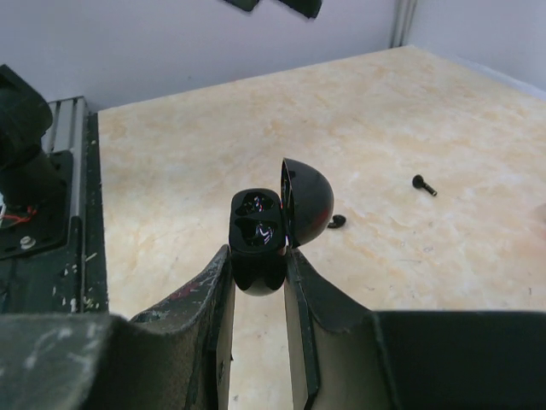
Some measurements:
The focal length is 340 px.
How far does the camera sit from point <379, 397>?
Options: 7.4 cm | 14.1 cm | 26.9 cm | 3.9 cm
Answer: 3.9 cm
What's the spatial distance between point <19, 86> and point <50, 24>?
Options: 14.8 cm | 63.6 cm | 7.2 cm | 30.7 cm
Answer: 30.7 cm
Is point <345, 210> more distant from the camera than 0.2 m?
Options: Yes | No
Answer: Yes
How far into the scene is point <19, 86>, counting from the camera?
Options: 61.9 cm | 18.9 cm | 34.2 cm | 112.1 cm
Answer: 34.2 cm
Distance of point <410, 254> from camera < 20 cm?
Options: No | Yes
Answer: No
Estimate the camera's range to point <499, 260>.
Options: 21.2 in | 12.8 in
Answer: 12.8 in
